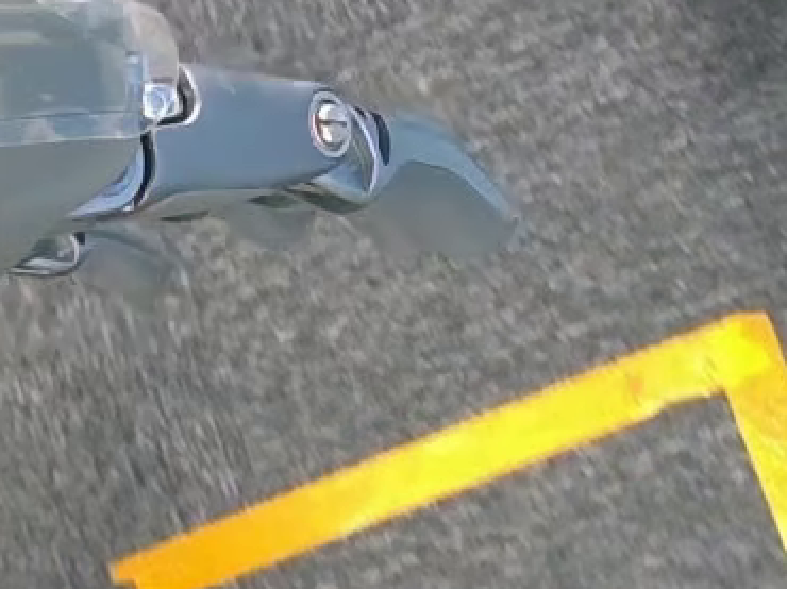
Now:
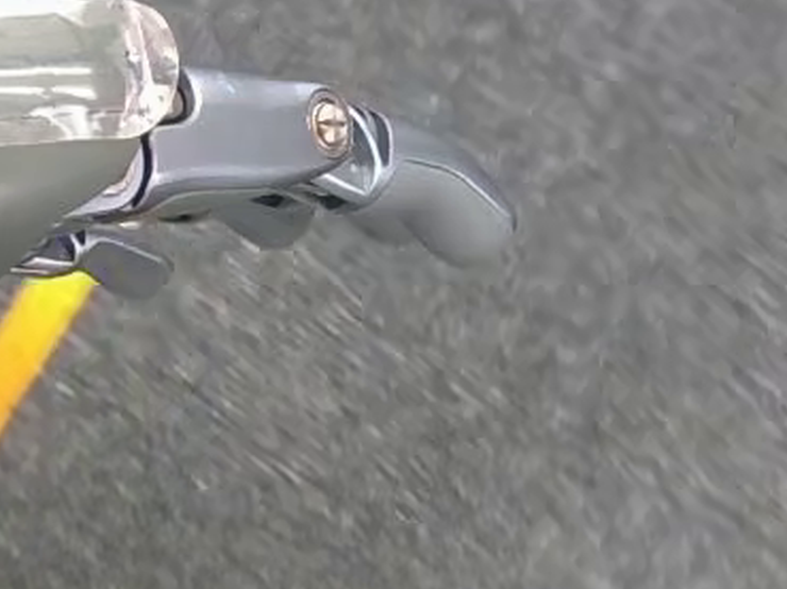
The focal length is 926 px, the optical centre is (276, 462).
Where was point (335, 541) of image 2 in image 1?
[477, 567]
